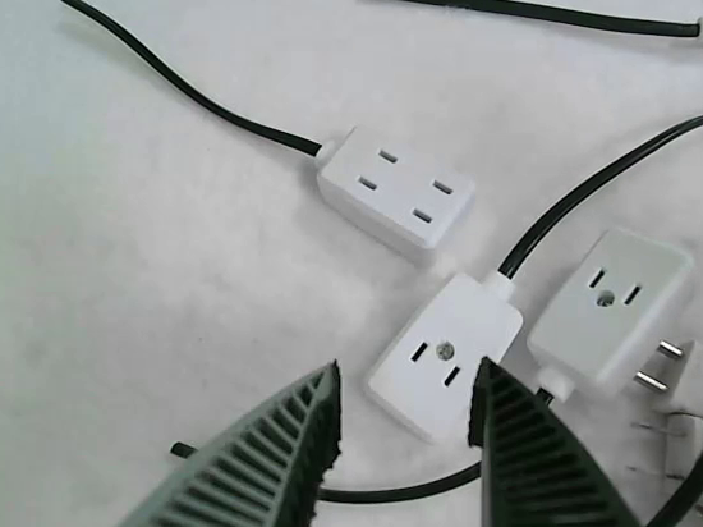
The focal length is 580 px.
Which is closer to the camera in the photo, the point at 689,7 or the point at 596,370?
the point at 596,370

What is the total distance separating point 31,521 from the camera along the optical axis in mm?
168

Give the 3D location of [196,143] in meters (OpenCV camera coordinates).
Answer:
(-0.052, -0.040, 0.195)

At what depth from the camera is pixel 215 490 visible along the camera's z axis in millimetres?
91

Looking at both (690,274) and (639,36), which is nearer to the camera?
(690,274)

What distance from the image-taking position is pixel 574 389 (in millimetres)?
166

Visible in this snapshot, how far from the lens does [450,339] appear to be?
0.16 meters

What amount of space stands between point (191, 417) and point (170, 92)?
0.355 feet

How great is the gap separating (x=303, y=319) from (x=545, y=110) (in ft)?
0.34

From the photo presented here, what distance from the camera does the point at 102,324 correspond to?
0.18 metres

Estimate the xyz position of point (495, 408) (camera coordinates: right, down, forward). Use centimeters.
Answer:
(2.8, 2.8, 11.3)

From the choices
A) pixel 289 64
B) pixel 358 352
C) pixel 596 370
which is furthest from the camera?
pixel 289 64

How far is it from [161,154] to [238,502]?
13.5 cm

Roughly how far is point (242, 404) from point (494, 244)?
0.09 m

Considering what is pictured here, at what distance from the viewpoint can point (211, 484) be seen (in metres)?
0.09

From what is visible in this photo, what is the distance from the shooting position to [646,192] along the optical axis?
0.18 m

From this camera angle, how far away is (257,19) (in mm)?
204
